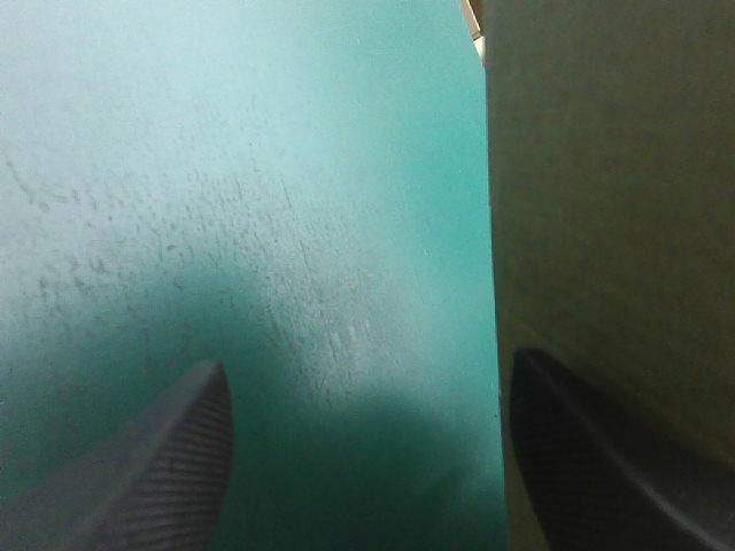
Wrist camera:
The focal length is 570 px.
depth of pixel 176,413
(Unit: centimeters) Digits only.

9

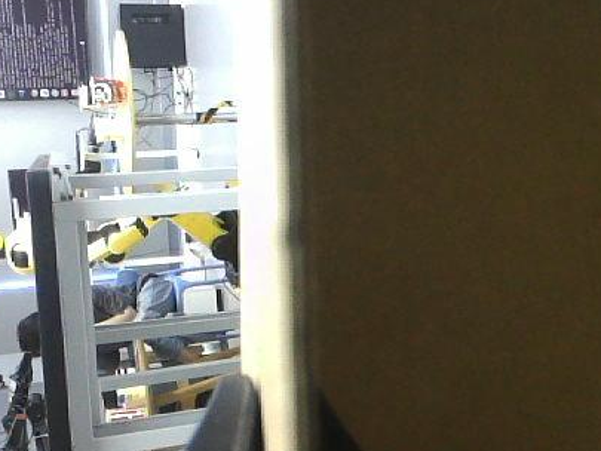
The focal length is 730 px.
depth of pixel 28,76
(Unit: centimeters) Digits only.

579

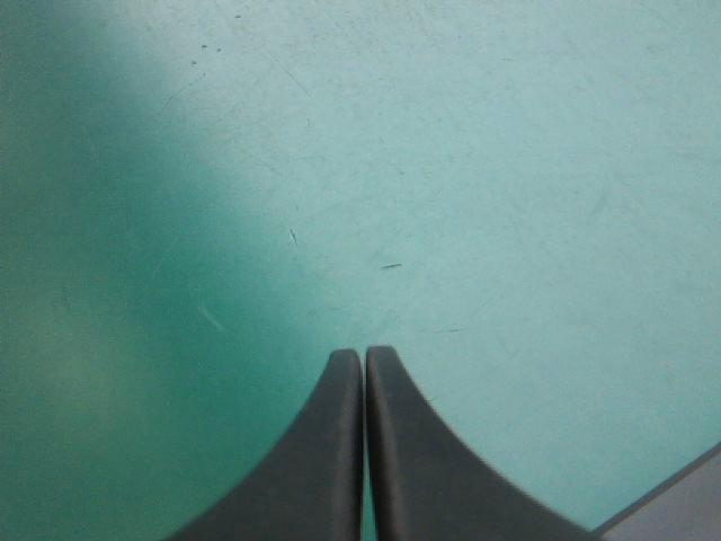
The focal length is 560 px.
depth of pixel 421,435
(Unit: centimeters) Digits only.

8

